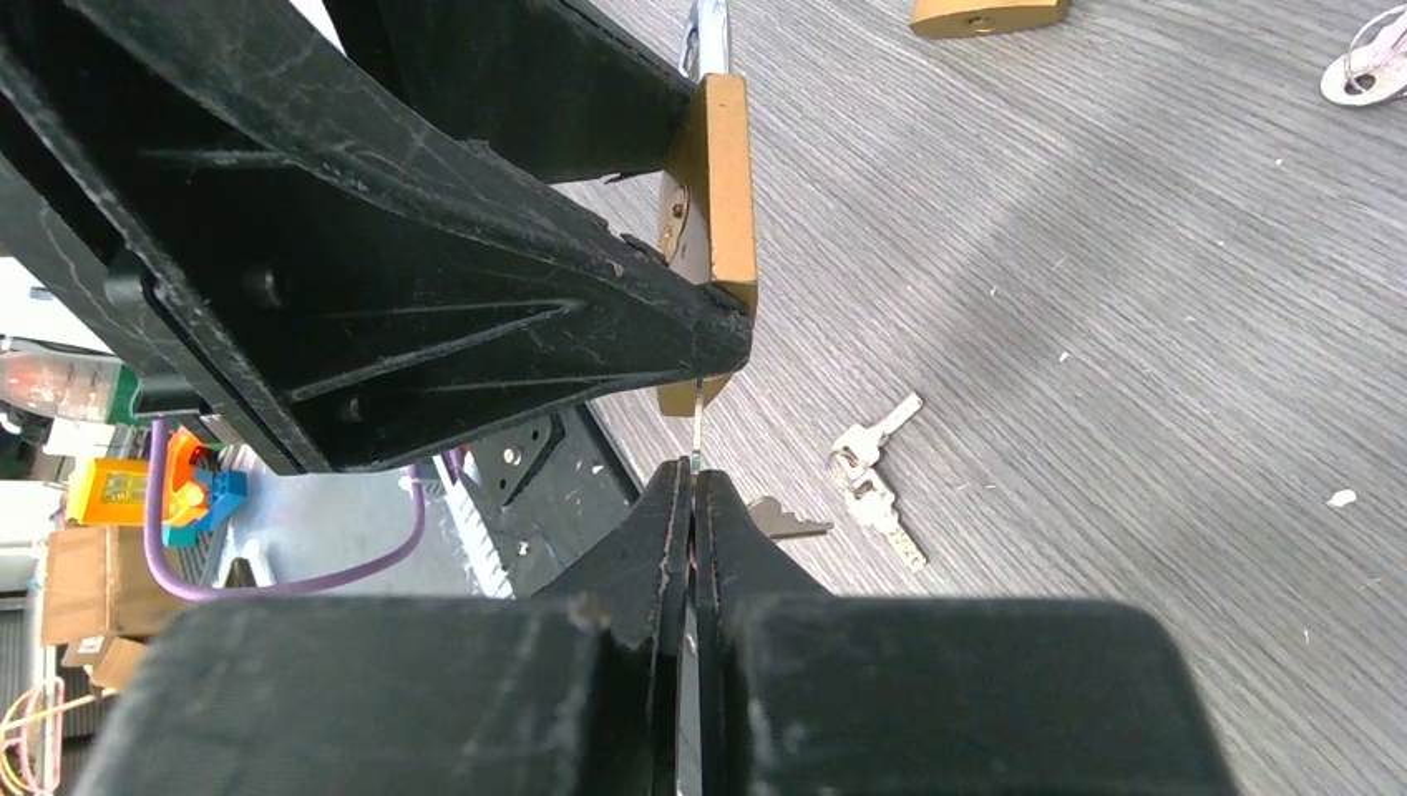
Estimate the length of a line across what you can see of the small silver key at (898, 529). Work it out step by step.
True size ≈ 3.7 cm
Opposite edges: (855, 485), (926, 557)
Apparent size = √((926 - 855)² + (557 - 485)²) = 101 px
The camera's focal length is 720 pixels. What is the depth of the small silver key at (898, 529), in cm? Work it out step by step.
Depth = focal length × true size / apparent size = 720 × 3.7 / 101 = 26.4 cm
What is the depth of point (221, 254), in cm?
9.1
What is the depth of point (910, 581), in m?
0.261
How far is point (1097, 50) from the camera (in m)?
0.242
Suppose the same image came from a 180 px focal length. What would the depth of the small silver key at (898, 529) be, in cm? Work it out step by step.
Depth = focal length × true size / apparent size = 180 × 3.7 / 101 = 6.6 cm
